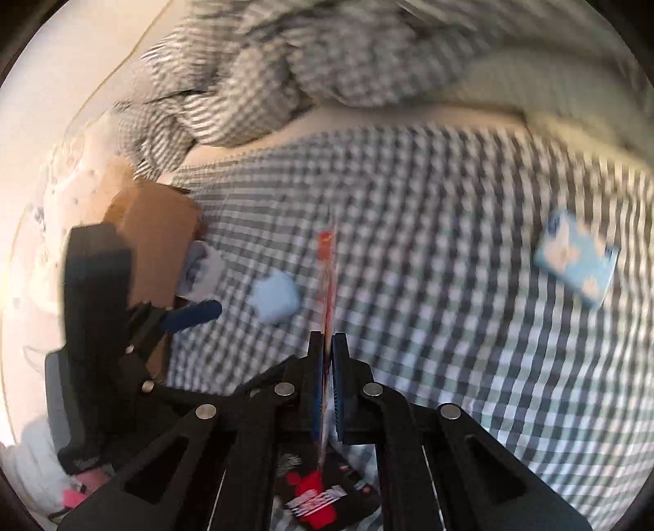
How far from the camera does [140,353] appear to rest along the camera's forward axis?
0.098m

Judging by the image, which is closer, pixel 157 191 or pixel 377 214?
pixel 377 214

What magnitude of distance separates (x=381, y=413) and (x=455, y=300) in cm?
13.7

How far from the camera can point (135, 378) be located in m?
0.087

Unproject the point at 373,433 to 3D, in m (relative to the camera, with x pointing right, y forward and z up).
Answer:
(0.014, 0.064, -0.048)

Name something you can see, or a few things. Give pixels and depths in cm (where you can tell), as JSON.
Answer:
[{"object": "blue tissue pack", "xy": [574, 259]}, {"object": "rumpled checked duvet", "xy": [306, 61], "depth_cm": 23.5}]

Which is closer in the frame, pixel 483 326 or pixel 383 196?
pixel 483 326

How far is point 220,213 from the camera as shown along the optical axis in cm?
35.7

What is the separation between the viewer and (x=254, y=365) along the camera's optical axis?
0.786ft

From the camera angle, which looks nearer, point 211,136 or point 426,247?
point 426,247

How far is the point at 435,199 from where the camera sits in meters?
0.205

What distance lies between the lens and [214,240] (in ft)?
1.118

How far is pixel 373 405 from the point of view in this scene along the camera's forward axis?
0.229 ft

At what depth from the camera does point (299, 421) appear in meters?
0.066

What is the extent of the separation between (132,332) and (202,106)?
0.454 m

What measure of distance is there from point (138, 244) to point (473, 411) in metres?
0.389

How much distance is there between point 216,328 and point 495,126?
400 mm

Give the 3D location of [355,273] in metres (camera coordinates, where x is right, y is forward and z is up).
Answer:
(0.025, 0.223, 0.000)
